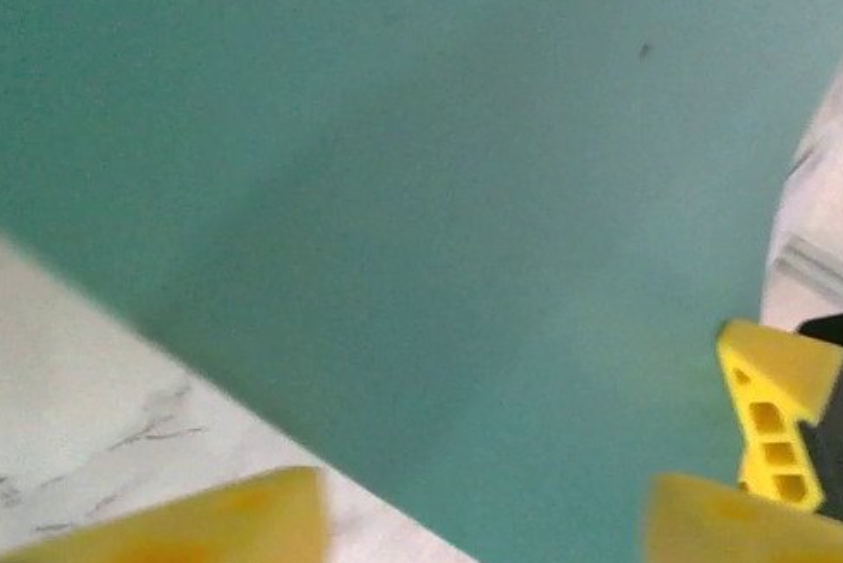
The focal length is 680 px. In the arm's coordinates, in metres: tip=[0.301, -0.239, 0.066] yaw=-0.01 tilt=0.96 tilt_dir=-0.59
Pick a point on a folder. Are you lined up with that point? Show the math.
Folder: pixel (415, 143)
Spot straight below the gripper: (250, 297)
Error right in the picture ≈ 0.040 m
Error up in the picture ≈ 0.007 m
Picture right, in the arm's axes = (cos(yaw), sin(yaw)) = (cos(-0.01), sin(-0.01)) = (1.000, -0.010)
Picture up, in the arm's axes = (-sin(yaw), cos(yaw)) = (0.010, 1.000)
Move = error right * picture right + error up * picture up = 0.040 * (1.000, -0.010) + 0.007 * (0.010, 1.000) = (0.040, 0.007) m
Target = tip + move = (0.301, -0.239) + (0.040, 0.007) = (0.341, -0.232) m
Distance to move = sqrt(0.040^2 + 0.007^2) = 0.041 m
Lined up (within 0.02 m)? 0.041 >= 0.02, so no
